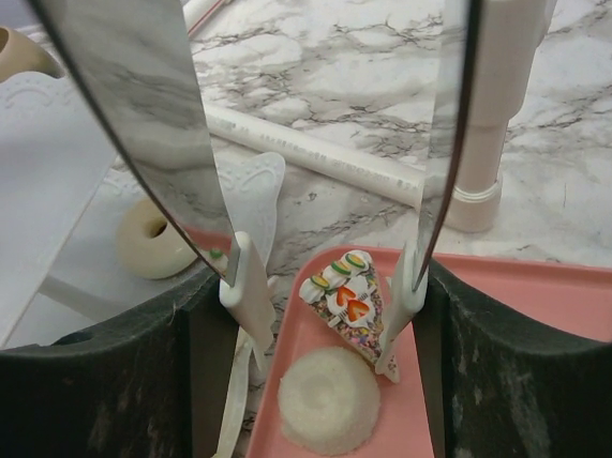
- Need depth of the beige mug from the camera. [cm] No need to be exact. Spell it out.
- Thirty-eight centimetres.
- Is the beige mug located at the right of the gripper, in this picture?
- No.
- Along the tool's pointing axis, how far past the tip is the small toy pastry at (x=344, y=294) (cm)? No need to be exact. Spell it out.
- Three centimetres.
